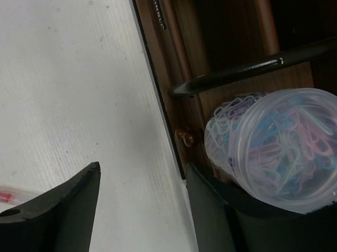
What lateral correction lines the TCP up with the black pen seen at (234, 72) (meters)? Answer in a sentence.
The arm's lateral step to align the jaws with the black pen seen at (234, 72) is 0.054 m to the right.
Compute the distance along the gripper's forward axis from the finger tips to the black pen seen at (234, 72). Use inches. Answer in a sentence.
In the pointing direction, the distance still to close between the jaws and the black pen seen at (234, 72) is 1.4 in.
